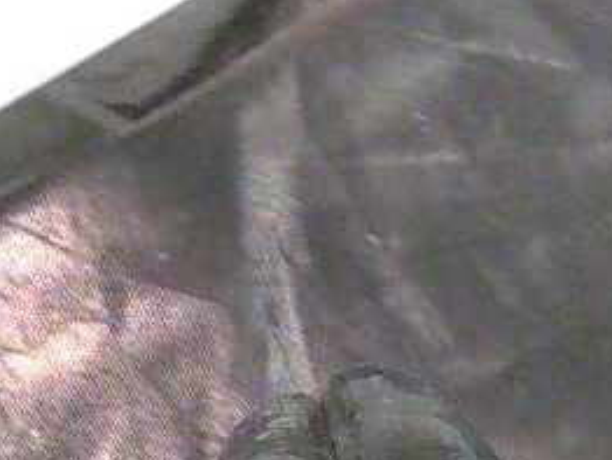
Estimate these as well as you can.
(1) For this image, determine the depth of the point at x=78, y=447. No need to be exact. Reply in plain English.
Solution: The point at x=78, y=447 sits 12 cm from the camera.
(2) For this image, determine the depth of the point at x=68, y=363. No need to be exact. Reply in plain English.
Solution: The point at x=68, y=363 sits 12 cm from the camera.
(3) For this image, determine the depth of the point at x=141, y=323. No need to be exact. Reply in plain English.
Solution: The point at x=141, y=323 sits 13 cm from the camera.
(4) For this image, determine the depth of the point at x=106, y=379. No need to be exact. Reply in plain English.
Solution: The point at x=106, y=379 sits 12 cm from the camera.
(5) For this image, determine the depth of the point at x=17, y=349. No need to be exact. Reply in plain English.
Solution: The point at x=17, y=349 sits 12 cm from the camera.
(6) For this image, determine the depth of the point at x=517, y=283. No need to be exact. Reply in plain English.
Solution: The point at x=517, y=283 sits 13 cm from the camera.
